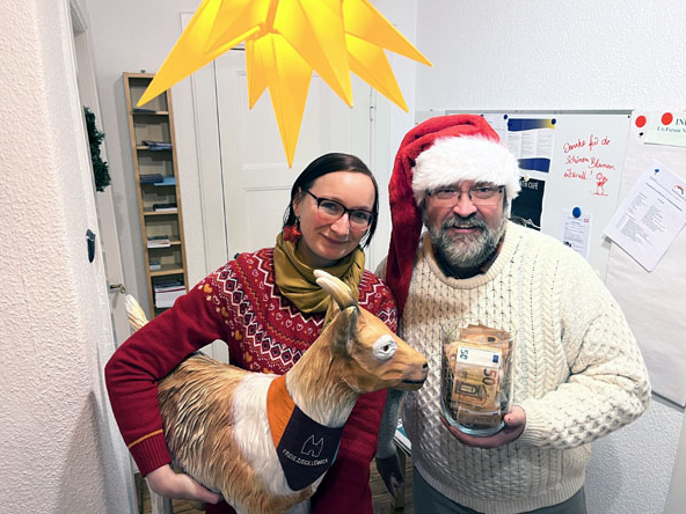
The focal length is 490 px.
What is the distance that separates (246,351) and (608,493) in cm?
153

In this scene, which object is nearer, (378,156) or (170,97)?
(170,97)

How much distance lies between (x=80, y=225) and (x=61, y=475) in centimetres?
52

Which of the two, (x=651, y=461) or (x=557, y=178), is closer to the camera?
(x=651, y=461)

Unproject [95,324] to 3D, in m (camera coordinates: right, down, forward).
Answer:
(-0.58, 0.16, 1.15)

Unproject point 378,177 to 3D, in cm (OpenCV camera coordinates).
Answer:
(21, -47, 288)

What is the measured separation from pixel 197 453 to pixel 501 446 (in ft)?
1.97

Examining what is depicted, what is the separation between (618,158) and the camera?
162cm

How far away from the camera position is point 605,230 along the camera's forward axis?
1.67 m

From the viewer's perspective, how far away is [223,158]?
258cm

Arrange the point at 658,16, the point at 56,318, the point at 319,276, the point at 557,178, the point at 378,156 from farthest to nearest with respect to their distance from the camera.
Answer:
the point at 378,156 > the point at 557,178 > the point at 658,16 > the point at 56,318 > the point at 319,276

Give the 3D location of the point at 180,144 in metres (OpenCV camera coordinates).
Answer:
(-0.83, -0.57, 2.49)

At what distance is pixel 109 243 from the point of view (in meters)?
2.31

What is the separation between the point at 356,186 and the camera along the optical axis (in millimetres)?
902

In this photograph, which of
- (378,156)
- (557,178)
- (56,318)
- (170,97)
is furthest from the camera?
(378,156)

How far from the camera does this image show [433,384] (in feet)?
3.59

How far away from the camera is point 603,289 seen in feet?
3.42

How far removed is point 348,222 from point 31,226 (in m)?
0.55

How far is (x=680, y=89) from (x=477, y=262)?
891 millimetres

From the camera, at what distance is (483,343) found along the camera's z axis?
0.84 metres

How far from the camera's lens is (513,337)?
0.86 metres

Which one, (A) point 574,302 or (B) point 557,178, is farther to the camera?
(B) point 557,178
